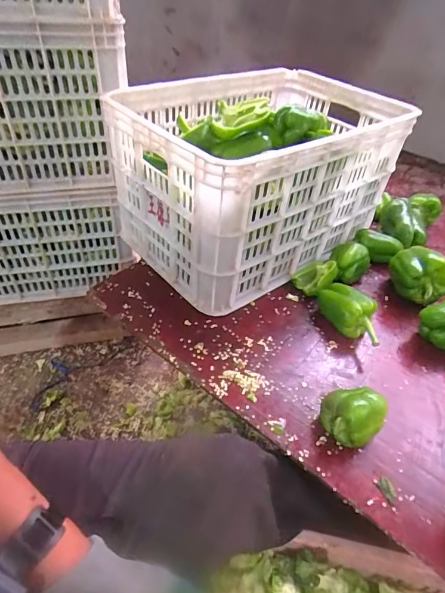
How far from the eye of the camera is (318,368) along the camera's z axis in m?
0.624

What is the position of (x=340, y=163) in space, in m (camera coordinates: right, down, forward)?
(0.200, -0.225, 0.648)

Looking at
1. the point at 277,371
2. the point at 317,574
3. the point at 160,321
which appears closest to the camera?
the point at 317,574

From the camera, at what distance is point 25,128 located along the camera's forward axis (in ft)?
2.288

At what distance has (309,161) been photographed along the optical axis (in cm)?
58.3

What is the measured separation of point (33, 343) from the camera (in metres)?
1.028

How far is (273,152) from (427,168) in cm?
89.0

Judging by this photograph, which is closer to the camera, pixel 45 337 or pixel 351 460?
pixel 351 460

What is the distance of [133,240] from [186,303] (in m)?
0.207

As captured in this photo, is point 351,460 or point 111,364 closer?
point 351,460

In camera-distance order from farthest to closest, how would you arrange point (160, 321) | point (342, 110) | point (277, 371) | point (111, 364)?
point (111, 364), point (342, 110), point (160, 321), point (277, 371)

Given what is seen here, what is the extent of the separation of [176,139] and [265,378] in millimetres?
377

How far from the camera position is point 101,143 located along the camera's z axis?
29.61 inches

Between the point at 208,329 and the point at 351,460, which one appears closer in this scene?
the point at 351,460

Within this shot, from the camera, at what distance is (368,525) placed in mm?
529

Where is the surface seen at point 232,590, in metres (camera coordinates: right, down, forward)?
(0.014, 0.387, 0.505)

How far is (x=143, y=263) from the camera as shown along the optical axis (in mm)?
795

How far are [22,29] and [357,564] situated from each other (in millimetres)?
941

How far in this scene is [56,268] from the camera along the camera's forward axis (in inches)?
35.68

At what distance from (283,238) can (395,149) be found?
285 mm

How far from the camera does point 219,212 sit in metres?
0.547

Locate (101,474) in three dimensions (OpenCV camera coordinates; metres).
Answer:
(-0.151, 0.221, 0.477)

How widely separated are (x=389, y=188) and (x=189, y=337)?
795mm
